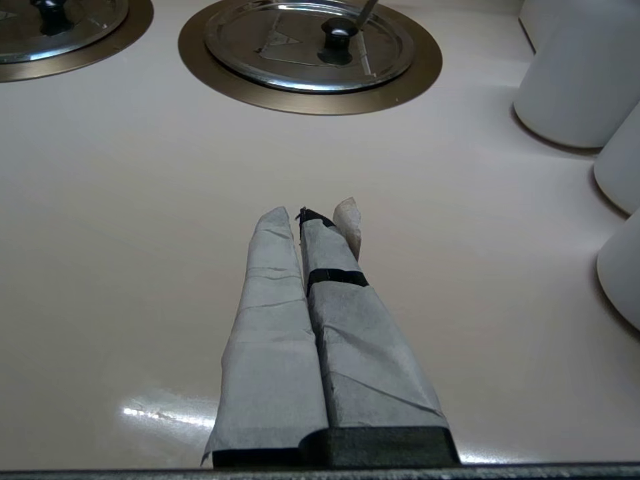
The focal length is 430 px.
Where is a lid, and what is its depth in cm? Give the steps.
Location: (293, 44)
Opposite edges: (207, 46), (413, 46)
Span in the image = 413 − 207 = 206 px
Actual span ≈ 23.7 cm
Depth = focal length × actual span / span in the image = 430 × 23.7 / 206 = 49.5 cm
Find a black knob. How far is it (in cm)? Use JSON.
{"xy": [340, 29], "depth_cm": 48.5}
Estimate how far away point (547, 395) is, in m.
0.242
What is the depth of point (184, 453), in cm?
21.6
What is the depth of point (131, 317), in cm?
26.2
